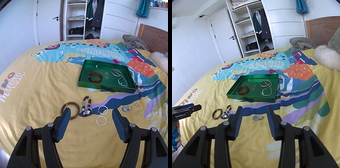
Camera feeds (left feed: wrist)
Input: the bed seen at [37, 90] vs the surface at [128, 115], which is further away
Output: The bed seen at [37, 90].
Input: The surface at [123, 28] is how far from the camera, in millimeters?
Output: 1176 mm.
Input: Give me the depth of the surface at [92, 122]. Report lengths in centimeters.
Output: 27.2 cm.
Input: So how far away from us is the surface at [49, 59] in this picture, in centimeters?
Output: 59.3 cm.
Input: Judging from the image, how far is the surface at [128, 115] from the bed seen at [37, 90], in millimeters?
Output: 449 mm.
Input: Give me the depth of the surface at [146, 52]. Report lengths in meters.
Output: 0.645 m.
